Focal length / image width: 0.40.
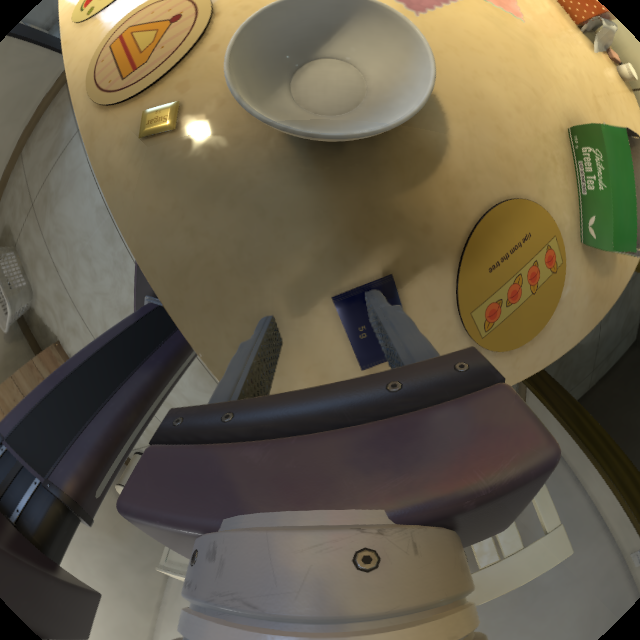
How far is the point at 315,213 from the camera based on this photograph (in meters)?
0.178

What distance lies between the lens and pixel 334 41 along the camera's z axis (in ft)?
0.347

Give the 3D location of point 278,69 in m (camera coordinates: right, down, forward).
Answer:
(-0.030, -0.179, 0.118)

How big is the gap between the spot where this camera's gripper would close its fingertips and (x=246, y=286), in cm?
6.8

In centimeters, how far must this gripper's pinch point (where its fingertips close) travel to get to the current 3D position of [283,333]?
4.7

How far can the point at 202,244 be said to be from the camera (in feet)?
0.608

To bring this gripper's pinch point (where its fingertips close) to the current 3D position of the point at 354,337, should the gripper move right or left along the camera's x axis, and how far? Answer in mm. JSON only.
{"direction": "right", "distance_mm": 27}

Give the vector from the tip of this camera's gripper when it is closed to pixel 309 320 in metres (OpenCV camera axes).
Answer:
(-0.010, 0.002, 0.026)

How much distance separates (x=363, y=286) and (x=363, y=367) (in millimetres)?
76

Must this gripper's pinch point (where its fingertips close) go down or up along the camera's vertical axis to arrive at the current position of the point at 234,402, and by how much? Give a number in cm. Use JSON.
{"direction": "down", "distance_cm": 2.8}

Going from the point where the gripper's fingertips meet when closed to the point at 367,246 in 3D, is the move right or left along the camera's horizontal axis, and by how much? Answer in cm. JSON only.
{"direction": "right", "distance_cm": 3.5}

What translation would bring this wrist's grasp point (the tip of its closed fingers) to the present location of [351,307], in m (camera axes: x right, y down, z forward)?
(0.023, -0.009, 0.016)

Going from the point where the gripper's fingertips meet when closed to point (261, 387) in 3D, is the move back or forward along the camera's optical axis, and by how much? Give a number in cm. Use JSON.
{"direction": "back", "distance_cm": 5.8}

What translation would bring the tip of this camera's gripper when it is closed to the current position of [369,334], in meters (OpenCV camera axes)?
(0.040, 0.013, 0.026)

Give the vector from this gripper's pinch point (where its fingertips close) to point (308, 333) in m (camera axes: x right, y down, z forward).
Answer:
(-0.011, 0.013, 0.031)

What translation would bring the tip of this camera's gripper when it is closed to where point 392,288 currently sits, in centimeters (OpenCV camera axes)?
(5.6, -2.4, 1.1)

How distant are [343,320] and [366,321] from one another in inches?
0.75

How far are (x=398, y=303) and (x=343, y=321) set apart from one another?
48mm

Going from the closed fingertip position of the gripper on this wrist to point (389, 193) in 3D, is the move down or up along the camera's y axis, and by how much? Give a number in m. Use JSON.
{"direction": "up", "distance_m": 0.094}

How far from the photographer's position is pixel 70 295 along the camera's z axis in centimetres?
95.8
